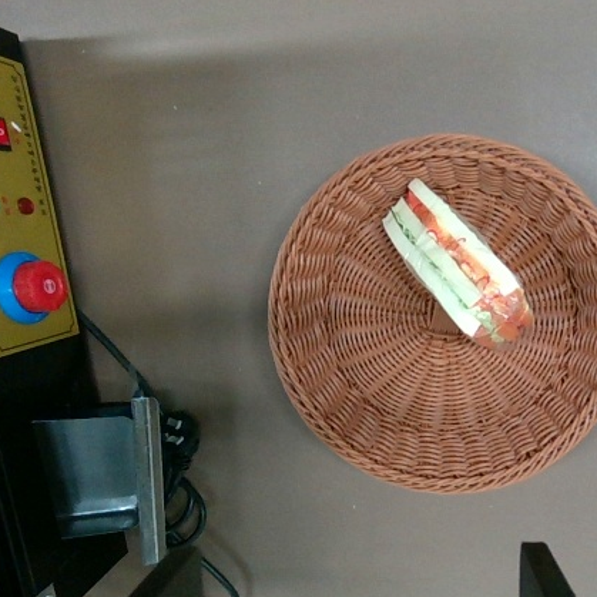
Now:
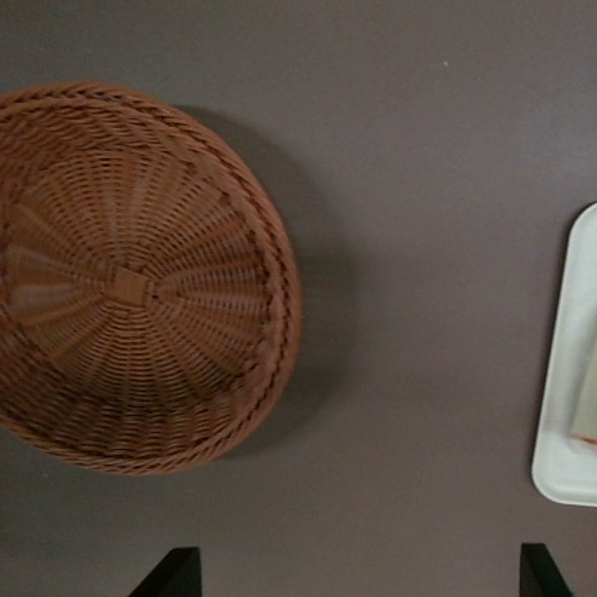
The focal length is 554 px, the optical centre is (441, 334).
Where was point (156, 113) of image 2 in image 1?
[496, 152]
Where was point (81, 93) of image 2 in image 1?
[428, 146]
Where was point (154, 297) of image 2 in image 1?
hidden
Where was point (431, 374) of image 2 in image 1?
out of view
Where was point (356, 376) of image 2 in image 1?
out of view
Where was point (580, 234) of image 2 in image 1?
out of view
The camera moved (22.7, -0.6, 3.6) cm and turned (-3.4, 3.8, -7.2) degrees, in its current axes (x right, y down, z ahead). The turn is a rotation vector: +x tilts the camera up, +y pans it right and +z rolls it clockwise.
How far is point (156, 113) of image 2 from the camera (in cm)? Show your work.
Same point in image 1: (496, 152)
Lens distortion: small
Without the rotation = (496, 152) rotated by (3.4, -3.8, 7.2) degrees = (485, 122)
Shift in x = 485 - 156 = 329 px
Pixels from centre = 485 - 441 = 44 px
Depth = (focal length * move right - pixels from centre * move ahead) / shift = (554 * 22.7 - 44 * 3.6) / 329 = (12575.8 - 158.4) / 329 = 12417.4 / 329 = 37.7 cm
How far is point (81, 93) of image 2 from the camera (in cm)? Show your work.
Same point in image 1: (428, 146)
Lens distortion: small
Without the rotation = (428, 146) rotated by (3.4, -3.8, 7.2) degrees = (417, 106)
Shift in x = 417 - 81 = 336 px
Pixels from centre = 417 - 441 = -24 px
Depth = (focal length * move right - pixels from centre * move ahead) / shift = (554 * 22.7 - (-24) * 3.6) / 336 = (12575.8 - (-86.4)) / 336 = 12662.2 / 336 = 37.7 cm
